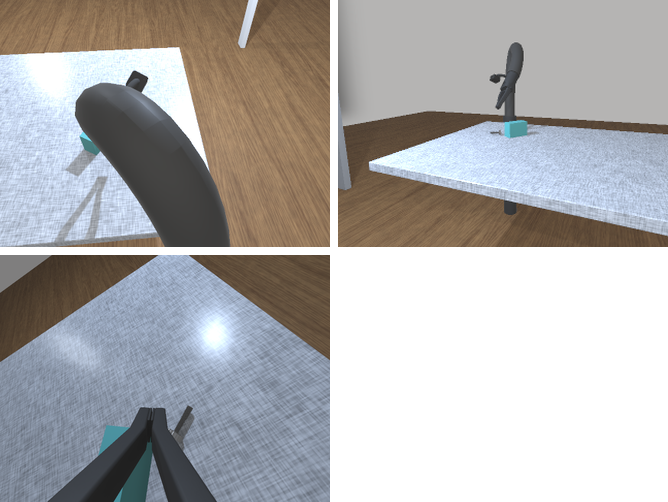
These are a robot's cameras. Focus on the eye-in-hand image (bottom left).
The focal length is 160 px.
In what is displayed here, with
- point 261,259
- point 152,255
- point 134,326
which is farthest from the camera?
point 152,255

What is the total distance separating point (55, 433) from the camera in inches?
12.79

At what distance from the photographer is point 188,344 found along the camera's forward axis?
0.305 m

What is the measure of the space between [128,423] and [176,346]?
0.550 feet

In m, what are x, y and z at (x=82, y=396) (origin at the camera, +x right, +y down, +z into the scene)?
(-0.177, 0.039, 0.344)

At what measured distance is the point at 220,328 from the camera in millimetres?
295

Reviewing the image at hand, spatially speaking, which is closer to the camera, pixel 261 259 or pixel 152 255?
pixel 261 259

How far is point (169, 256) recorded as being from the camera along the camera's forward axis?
0.463 metres

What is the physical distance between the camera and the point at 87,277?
220.3 cm

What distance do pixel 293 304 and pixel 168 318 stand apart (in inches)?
41.61

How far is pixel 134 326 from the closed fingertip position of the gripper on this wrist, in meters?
0.305

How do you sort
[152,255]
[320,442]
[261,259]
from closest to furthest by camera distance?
[320,442]
[261,259]
[152,255]

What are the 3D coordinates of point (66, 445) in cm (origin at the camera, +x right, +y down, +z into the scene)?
(-18.6, 12.6, 30.4)

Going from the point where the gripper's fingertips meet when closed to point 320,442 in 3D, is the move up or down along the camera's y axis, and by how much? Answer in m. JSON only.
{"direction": "down", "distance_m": 0.041}

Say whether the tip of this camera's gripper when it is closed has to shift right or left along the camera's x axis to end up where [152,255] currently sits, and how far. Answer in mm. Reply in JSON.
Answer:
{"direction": "left", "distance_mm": 136}

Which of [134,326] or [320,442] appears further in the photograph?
[134,326]

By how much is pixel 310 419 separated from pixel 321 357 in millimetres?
91

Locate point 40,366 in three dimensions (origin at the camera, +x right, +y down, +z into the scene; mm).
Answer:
(-349, -34, 451)

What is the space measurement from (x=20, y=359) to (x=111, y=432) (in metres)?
0.509

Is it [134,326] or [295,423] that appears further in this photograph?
[134,326]

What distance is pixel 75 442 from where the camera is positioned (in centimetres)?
29.9

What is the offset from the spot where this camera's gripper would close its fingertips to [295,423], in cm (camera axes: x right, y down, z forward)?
(17.1, 2.3, 6.8)

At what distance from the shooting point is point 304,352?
0.229 metres

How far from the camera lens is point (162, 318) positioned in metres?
0.362

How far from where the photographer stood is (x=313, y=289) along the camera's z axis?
983 mm

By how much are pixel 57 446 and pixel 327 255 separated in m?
1.746

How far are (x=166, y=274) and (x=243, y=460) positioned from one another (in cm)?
45.3
